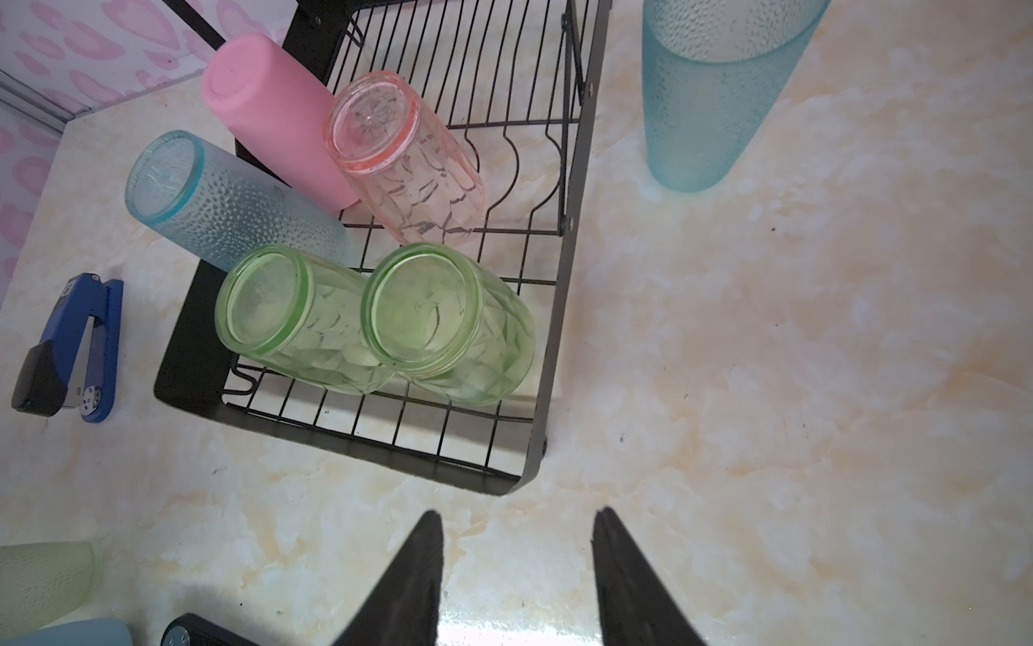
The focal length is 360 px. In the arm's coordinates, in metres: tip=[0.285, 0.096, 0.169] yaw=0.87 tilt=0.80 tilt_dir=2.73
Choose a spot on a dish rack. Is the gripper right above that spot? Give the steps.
Dish rack: at (552, 335)
Spot straight below the gripper: (578, 474)
Error right in the picture ≈ -0.004 m
Error up in the picture ≈ 0.076 m
Picture right, in the arm's axes = (cos(yaw), sin(yaw)) = (cos(0.87), sin(0.87)) = (0.645, 0.764)
Picture up, in the arm's axes = (-sin(yaw), cos(yaw)) = (-0.764, 0.645)
Move = error right × picture right + error up × picture up = -0.004 × (0.645, 0.764) + 0.076 × (-0.764, 0.645) = (-0.061, 0.046) m
New position = tip + move = (0.285, 0.096) + (-0.061, 0.046) = (0.224, 0.142) m
Length of the move = √((-0.061)² + 0.046²) = 0.076 m
Lined up (within 0.02 m)? 0.076 ≥ 0.02, so no
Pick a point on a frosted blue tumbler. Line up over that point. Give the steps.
Frosted blue tumbler: at (711, 93)
Spot straight below the gripper: (578, 474)
Error right in the picture ≈ 0.086 m
Error up in the picture ≈ 0.171 m
Picture right, in the arm's axes = (cos(yaw), sin(yaw)) = (cos(0.87), sin(0.87)) = (0.645, 0.764)
Picture up, in the arm's axes = (-sin(yaw), cos(yaw)) = (-0.764, 0.645)
Move = error right × picture right + error up × picture up = 0.086 × (0.645, 0.764) + 0.171 × (-0.764, 0.645) = (-0.075, 0.176) m
New position = tip + move = (0.285, 0.096) + (-0.075, 0.176) = (0.210, 0.272) m
Length of the move = √((-0.075)² + 0.176²) = 0.191 m
Lined up to begin with (within 0.02 m)? 0.191 ≥ 0.02, so no
